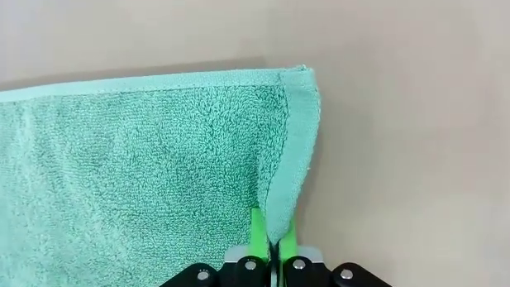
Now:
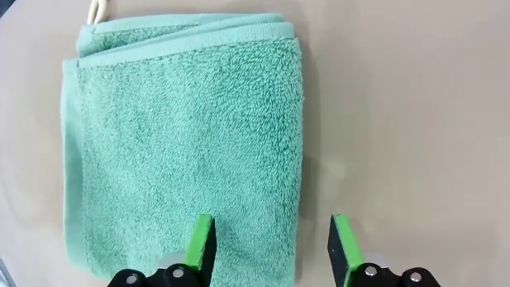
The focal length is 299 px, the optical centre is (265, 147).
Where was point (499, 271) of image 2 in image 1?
out of view
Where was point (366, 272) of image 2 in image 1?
on the gripper
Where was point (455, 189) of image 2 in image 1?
out of view
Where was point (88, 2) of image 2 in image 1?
out of view
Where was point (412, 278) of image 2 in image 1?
on the gripper
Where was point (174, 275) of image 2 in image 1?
on the gripper
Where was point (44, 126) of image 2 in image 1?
out of view
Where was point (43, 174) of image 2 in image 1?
out of view
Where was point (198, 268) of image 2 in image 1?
on the gripper
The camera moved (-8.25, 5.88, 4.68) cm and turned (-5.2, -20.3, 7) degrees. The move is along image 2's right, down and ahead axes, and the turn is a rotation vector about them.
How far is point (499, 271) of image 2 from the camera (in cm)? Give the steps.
Same point in image 1: out of view, so can't triangulate
Depth by eye ≈ 14.2 cm
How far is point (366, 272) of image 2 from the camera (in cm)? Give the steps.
Same point in image 1: it moves with the camera, so can't triangulate
Depth by eye ≈ 9.4 cm
